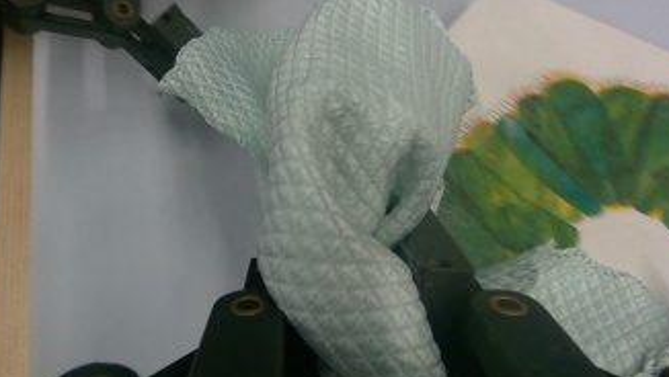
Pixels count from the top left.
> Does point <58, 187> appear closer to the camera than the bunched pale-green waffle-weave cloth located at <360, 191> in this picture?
no
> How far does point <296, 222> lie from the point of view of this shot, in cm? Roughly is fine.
Looks like 7 centimeters.
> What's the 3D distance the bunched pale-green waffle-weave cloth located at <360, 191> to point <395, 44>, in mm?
roughly 32 millimeters
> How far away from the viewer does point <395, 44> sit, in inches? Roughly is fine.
About 4 inches.
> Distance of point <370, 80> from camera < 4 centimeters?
no
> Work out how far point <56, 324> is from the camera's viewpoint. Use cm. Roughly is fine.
Close to 12 centimeters.
